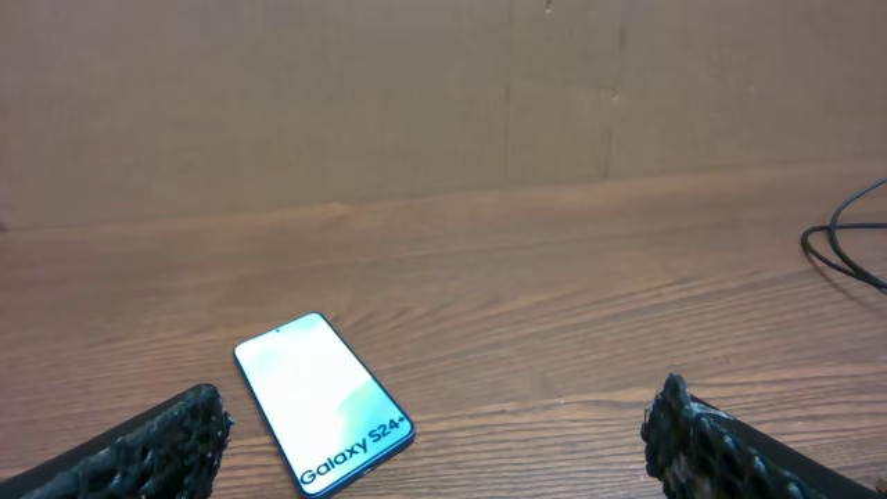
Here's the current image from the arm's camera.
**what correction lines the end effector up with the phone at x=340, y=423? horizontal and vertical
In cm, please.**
6.6 left / 15.4 down

